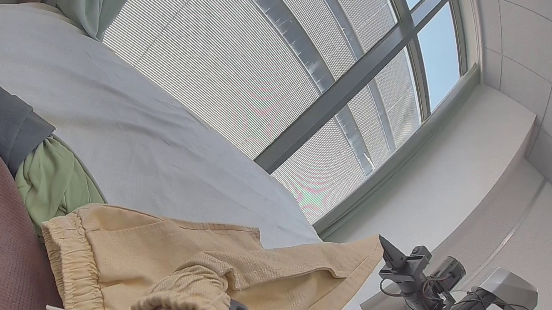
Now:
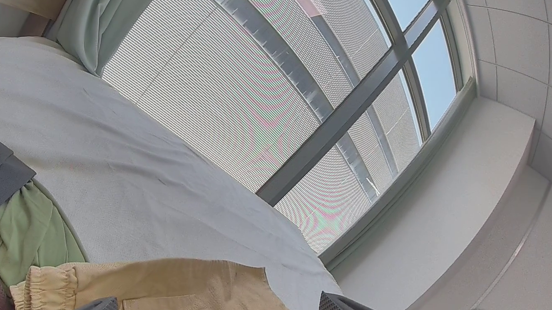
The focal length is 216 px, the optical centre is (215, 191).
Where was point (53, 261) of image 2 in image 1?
[78, 203]
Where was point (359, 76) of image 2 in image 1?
[363, 50]
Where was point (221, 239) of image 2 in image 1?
[221, 198]
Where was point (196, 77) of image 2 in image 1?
[197, 42]
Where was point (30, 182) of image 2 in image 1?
[50, 136]
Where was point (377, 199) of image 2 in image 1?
[372, 173]
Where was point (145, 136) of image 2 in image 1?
[148, 99]
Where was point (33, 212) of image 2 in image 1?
[58, 160]
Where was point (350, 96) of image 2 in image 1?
[352, 69]
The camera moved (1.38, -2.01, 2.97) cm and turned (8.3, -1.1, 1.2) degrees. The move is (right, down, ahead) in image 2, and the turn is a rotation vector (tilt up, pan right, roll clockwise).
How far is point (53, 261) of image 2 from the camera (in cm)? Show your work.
Same point in image 1: (78, 203)
Lens distortion: too large to triangulate
Depth by eye ≈ 15.8 cm
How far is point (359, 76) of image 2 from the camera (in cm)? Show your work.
Same point in image 1: (363, 50)
Lens distortion: too large to triangulate
Depth by eye ≈ 121.3 cm
